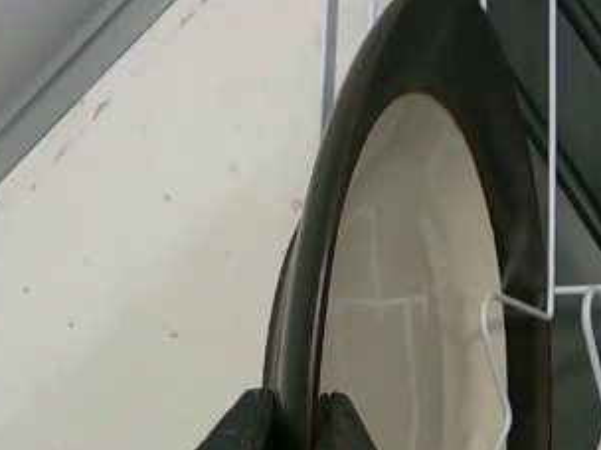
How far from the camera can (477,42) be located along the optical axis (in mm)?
226

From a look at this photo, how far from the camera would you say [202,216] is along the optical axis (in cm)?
43.4

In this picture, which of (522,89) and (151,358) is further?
(151,358)

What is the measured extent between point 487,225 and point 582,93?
133 millimetres

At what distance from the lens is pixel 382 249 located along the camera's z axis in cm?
19.7

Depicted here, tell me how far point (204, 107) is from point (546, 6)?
193 millimetres

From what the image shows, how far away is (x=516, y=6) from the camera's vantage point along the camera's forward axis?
36.8 cm

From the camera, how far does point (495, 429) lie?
0.849 ft

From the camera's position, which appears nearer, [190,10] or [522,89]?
[522,89]

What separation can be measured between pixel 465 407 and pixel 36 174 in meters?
0.339

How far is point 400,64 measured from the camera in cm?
18.7

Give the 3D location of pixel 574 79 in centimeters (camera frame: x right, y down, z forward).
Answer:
(12.4, -6.5, 35.5)

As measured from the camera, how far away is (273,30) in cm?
45.1

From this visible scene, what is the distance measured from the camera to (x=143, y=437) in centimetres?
40.9

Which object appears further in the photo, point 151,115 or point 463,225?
point 151,115

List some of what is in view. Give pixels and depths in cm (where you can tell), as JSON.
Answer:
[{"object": "plate", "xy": [410, 277], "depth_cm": 21.0}, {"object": "rack wire", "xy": [489, 328]}]

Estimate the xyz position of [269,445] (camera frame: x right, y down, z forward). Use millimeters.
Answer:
(-5, 35, 119)

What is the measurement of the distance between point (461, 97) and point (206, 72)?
260 mm
